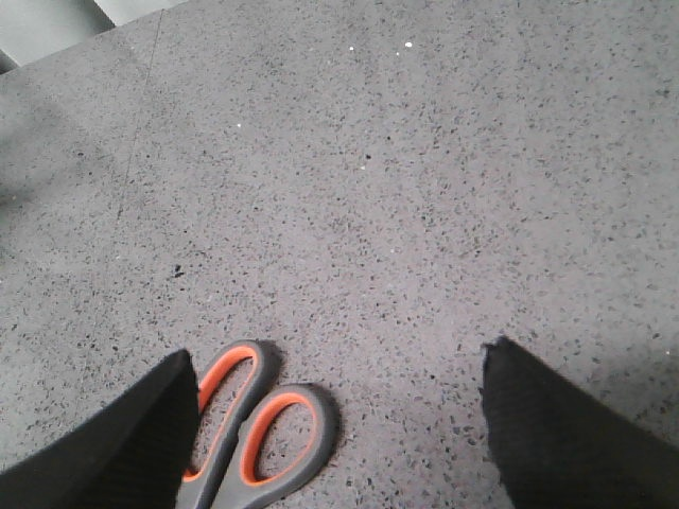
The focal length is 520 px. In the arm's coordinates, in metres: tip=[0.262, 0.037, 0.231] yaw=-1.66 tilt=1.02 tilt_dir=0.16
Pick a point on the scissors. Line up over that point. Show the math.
Scissors: pixel (255, 423)
Where the gripper would land: (460, 478)
Gap right in the image: about -0.086 m
Gap up in the image: about 0.028 m
Image right, in the arm's axes = (cos(yaw), sin(yaw)) = (cos(-1.66), sin(-1.66)) = (-0.089, -0.996)
Image up, in the arm's axes = (-sin(yaw), cos(yaw)) = (0.996, -0.089)
Move = gap right * image right + gap up * image up = -0.086 * (-0.089, -0.996) + 0.028 * (0.996, -0.089) = (0.036, 0.083) m
Goal = tip + move = (0.262, 0.037) + (0.036, 0.083) = (0.298, 0.120) m
Length of the move = sqrt(0.036^2 + 0.083^2) = 0.090 m
Already lined up (within 0.02 m)? 0.090 >= 0.02, so no
